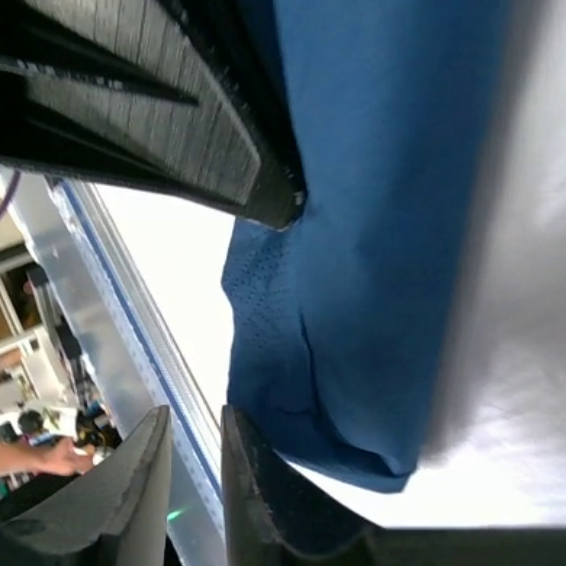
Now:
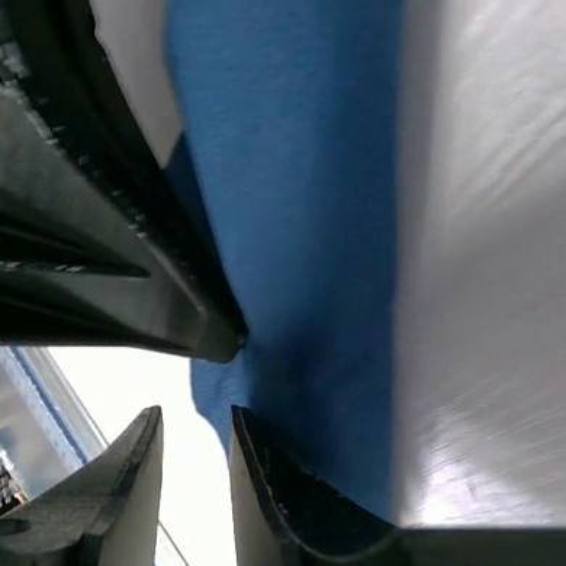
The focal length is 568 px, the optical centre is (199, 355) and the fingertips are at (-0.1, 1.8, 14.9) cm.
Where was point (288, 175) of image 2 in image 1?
out of view
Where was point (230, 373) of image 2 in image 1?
[282, 243]
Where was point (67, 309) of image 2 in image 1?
[112, 144]
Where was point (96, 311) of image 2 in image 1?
[141, 147]
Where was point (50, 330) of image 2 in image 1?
[94, 164]
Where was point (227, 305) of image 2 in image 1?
[283, 149]
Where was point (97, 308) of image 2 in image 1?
[142, 144]
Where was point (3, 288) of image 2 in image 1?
[49, 113]
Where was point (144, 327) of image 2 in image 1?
[192, 172]
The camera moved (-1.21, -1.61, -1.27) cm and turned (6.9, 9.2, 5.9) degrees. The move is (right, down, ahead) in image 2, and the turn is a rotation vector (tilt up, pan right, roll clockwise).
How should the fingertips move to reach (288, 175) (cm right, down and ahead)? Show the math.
In image 1: out of view, so can't triangulate
Depth ≈ 11.4 cm
Right of the camera = (x - centre x) * depth / focal length = (288 - 199) * 11.4 / 568 = 1.8 cm
Down from the camera = (y - centre y) * depth / focal length = (175 - 355) * 11.4 / 568 = -3.6 cm
From the fingertips = (right, down, depth) - fingertips = (1.8, -3.6, 11.4) - (-0.1, 1.8, 14.9) = (1.9, -5.4, -3.5) cm
Between the fingers? no
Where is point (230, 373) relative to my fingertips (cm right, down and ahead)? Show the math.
In image 1: (282, 243)
Lens distortion: small
Without the rotation = (282, 243) rotated by (-6.9, -9.2, -5.9) degrees = (182, 310)
Shift in y = 310 - 373 = -63 px
Pixels from centre = 310 - 355 = -45 px
Depth = (focal length * move down - pixels from centre * move ahead) / shift = (568 * (-1.61) - (-45) * (-1.27)) / (-63) = (-914.48 - 57.15) / (-63) = -971.63 / (-63) = 15.4 cm
Right of the camera = (x - centre x) * depth / focal length = (230 - 199) * 15.4 / 568 = 0.8 cm
Down from the camera = (y - centre y) * depth / focal length = (373 - 355) * 15.4 / 568 = 0.5 cm
From the fingertips = (right, down, depth) - fingertips = (0.8, 0.5, 15.4) - (-0.1, 1.8, 14.9) = (0.9, -1.3, 0.5) cm
Between the fingers? maybe
